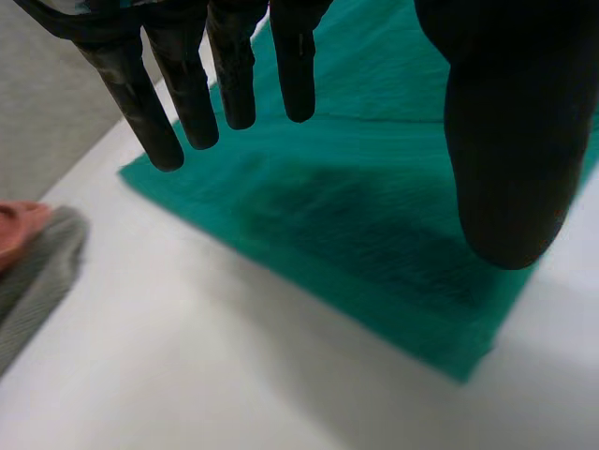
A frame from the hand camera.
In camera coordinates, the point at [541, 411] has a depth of 3.9 inches.
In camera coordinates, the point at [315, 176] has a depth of 8.3 inches.
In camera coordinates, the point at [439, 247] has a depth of 5.7 inches.
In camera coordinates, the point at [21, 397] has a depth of 9.0 inches.
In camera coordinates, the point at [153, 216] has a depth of 11.6 inches.
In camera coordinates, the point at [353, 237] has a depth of 6.7 inches.
